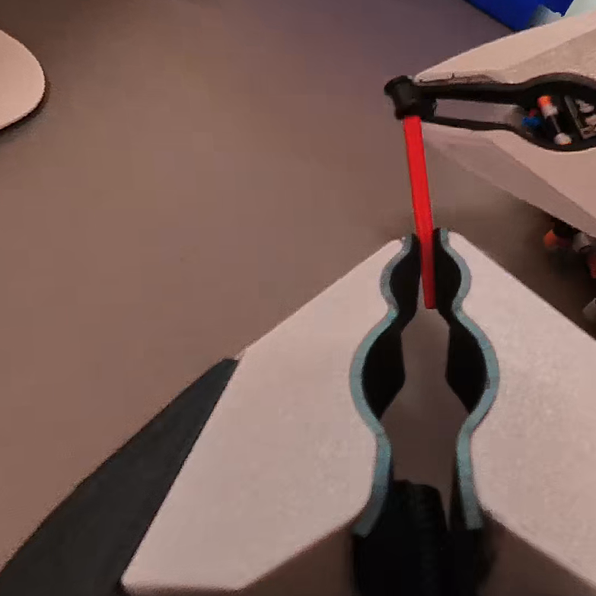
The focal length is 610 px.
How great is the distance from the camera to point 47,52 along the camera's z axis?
0.862 feet

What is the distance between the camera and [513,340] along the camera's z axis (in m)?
0.093

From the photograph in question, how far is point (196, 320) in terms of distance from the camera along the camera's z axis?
0.688 ft

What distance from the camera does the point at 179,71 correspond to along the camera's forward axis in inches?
10.94

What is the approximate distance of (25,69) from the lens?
0.815 feet
